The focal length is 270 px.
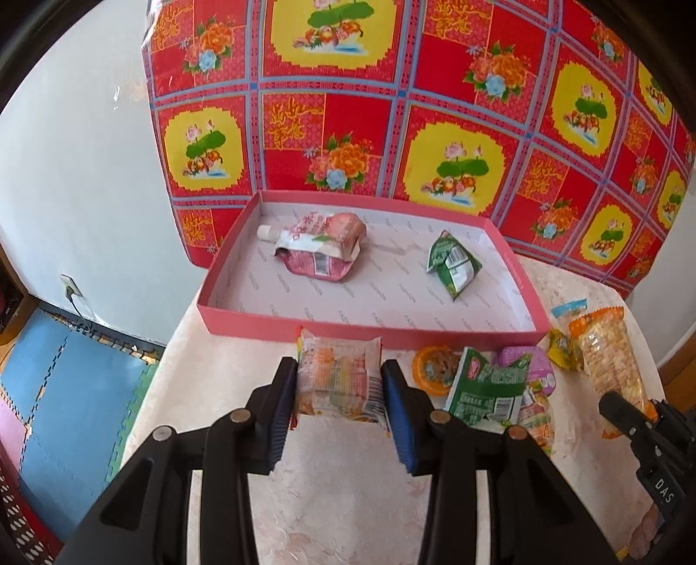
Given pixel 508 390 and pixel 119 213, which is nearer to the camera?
pixel 508 390

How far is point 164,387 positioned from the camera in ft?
0.486

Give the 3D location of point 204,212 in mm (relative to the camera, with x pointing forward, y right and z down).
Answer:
(317, -180, -114)

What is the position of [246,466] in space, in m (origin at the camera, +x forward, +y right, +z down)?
(0.065, -0.027, 0.051)

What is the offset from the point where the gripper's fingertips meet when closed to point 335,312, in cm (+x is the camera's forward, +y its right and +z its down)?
(7.5, -0.1, -2.2)

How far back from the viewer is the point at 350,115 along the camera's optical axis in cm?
21.9

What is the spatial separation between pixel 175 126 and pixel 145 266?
301mm

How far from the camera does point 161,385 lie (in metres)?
0.149

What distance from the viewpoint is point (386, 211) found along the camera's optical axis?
11.36 inches

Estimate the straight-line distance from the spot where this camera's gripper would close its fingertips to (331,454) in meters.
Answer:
0.058

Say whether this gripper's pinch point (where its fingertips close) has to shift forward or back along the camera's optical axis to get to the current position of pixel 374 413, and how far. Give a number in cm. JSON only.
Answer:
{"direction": "back", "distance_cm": 3.0}

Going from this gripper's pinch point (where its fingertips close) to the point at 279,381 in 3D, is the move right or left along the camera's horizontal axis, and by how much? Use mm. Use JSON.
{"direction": "left", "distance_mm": 22}

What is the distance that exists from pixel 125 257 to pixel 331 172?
44.3 centimetres

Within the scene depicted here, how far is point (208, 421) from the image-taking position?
0.139m

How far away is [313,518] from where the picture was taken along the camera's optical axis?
0.352ft

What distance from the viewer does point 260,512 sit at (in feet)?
0.348

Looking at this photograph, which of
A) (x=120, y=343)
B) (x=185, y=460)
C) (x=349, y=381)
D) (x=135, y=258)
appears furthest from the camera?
(x=120, y=343)

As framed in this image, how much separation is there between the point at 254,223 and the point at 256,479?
240 mm

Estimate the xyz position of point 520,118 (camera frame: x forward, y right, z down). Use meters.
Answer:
(0.182, 0.194, -0.188)

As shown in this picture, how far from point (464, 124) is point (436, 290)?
0.576ft

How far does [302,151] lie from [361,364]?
0.238 meters

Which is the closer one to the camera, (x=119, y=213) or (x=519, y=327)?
(x=519, y=327)

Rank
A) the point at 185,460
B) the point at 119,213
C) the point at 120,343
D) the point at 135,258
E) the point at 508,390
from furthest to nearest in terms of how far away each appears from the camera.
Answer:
1. the point at 120,343
2. the point at 135,258
3. the point at 119,213
4. the point at 508,390
5. the point at 185,460

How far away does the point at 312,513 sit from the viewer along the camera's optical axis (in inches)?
4.32

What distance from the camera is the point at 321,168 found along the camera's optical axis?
0.874 ft

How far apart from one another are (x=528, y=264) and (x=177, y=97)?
0.483 m

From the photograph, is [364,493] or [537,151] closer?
[364,493]
